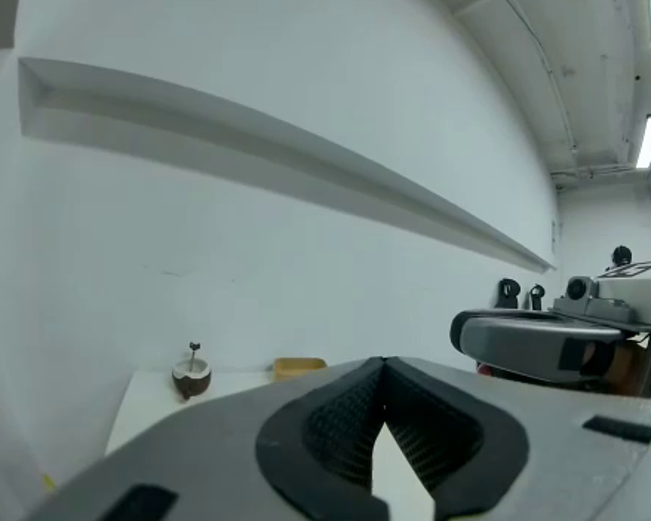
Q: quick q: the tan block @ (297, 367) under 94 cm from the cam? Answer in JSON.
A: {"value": true}
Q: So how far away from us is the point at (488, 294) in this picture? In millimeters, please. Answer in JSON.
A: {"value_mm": 1482}
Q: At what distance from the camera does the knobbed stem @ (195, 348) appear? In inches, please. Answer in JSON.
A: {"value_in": 24.0}
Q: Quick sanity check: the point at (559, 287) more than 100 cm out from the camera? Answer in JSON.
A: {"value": true}
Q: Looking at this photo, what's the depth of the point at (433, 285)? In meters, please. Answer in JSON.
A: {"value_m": 1.127}
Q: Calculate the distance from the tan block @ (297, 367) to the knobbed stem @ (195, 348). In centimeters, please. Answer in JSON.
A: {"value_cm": 32.8}
